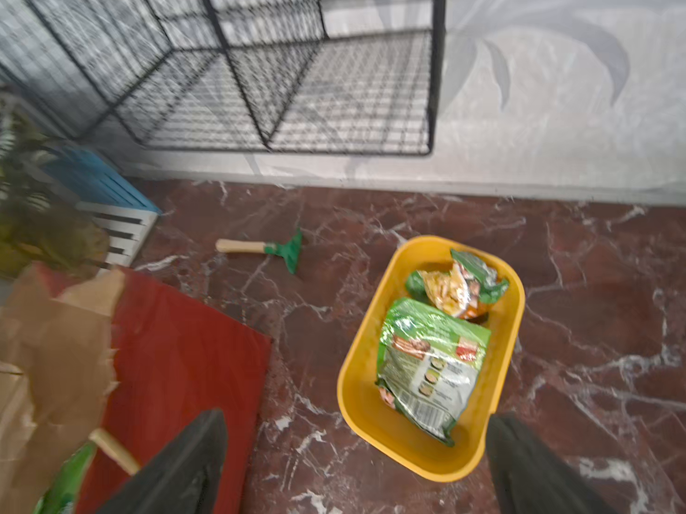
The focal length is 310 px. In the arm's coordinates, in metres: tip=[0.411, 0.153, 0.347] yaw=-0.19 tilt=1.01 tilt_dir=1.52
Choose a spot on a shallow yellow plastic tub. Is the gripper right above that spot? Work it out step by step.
Shallow yellow plastic tub: pixel (386, 430)
Where the gripper would land: (412, 438)
Error right in the picture ≈ -0.028 m
Error up in the picture ≈ 0.007 m
Picture right, in the arm's axes = (cos(yaw), sin(yaw)) = (cos(-0.19), sin(-0.19)) = (0.982, -0.189)
Picture up, in the arm's axes = (-sin(yaw), cos(yaw)) = (0.189, 0.982)
Move = error right × picture right + error up × picture up = -0.028 × (0.982, -0.189) + 0.007 × (0.189, 0.982) = (-0.026, 0.012) m
Target = tip + move = (0.411, 0.153) + (-0.026, 0.012) = (0.385, 0.165) m
Distance to move = √((-0.026)² + 0.012²) = 0.029 m
Lined up (within 0.02 m)? 0.029 ≥ 0.02, so no
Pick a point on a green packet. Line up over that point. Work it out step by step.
Green packet: pixel (433, 348)
Where the gripper would land: (412, 438)
Error right in the picture ≈ 0.035 m
Error up in the picture ≈ 0.093 m
Picture right, in the arm's axes = (cos(yaw), sin(yaw)) = (cos(-0.19), sin(-0.19)) = (0.982, -0.189)
Picture up, in the arm's axes = (-sin(yaw), cos(yaw)) = (0.189, 0.982)
Move = error right × picture right + error up × picture up = 0.035 × (0.982, -0.189) + 0.093 × (0.189, 0.982) = (0.052, 0.085) m
Target = tip + move = (0.411, 0.153) + (0.052, 0.085) = (0.463, 0.238) m
Distance to move = √(0.052² + 0.085²) = 0.100 m
Lined up before moving (within 0.02 m)? 0.100 ≥ 0.02, so no
